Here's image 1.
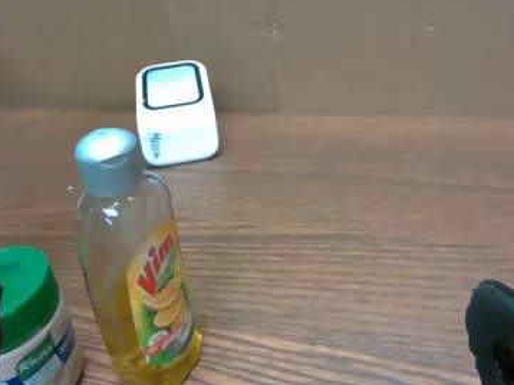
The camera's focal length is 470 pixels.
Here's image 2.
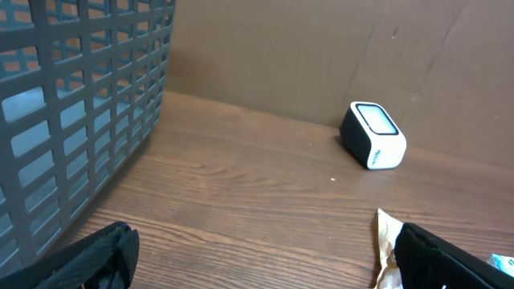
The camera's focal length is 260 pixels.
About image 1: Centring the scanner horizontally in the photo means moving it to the right.
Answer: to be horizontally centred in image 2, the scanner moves left.
